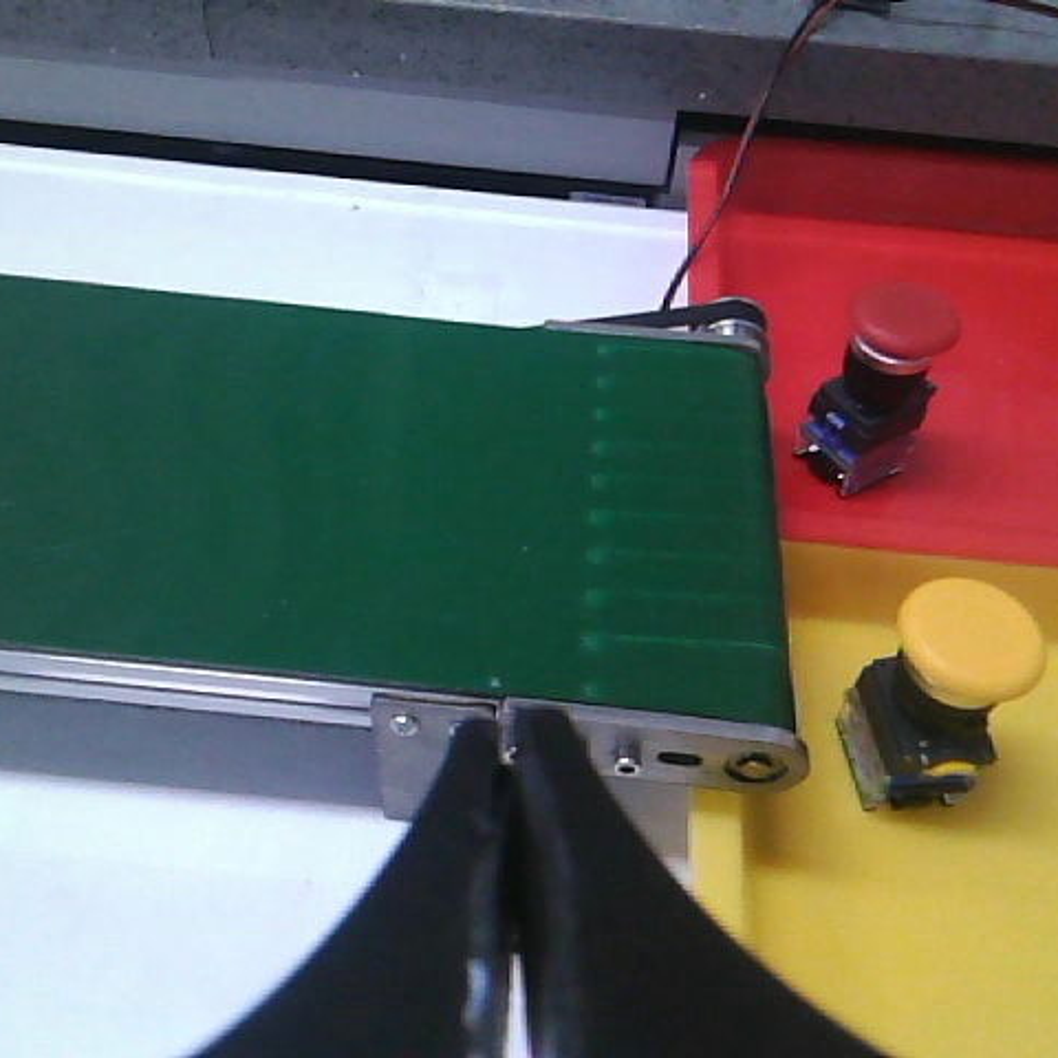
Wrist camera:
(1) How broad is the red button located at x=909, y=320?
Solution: roughly 35mm
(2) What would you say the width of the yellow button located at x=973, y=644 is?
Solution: Maybe 37mm.
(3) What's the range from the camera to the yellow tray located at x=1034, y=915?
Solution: Its depth is about 315mm.
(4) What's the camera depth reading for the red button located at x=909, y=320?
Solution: About 368mm.
